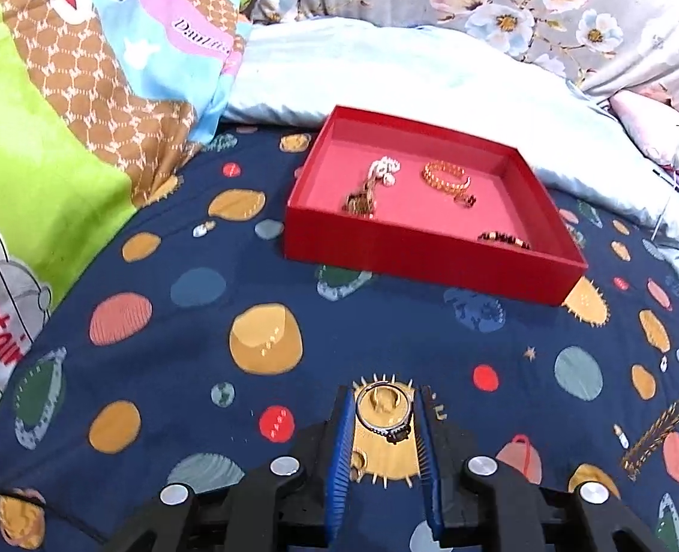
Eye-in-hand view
the dark stone located at <398, 433> distance from lens: 193 mm
the spot at <113, 350> depth (from camera): 201 mm
more distant: the red tray located at <418, 258> or the pale blue pillow located at <430, 78>: The pale blue pillow
sensor-to-spot at <415, 362> distance: 229 mm
the spot at <225, 262> depth value: 270 mm
sensor-to-spot at <254, 437> distance: 180 mm
viewer distance to the spot at <216, 122>: 422 mm
distant one of the spot at <418, 368>, the spot at <441, 225>: The spot at <441, 225>
